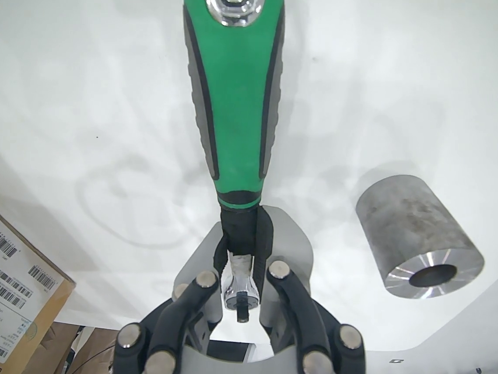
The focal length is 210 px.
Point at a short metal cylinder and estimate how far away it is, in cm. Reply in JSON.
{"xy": [423, 252], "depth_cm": 7.9}
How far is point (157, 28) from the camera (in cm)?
7.9
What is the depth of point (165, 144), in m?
0.114
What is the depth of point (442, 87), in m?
0.080
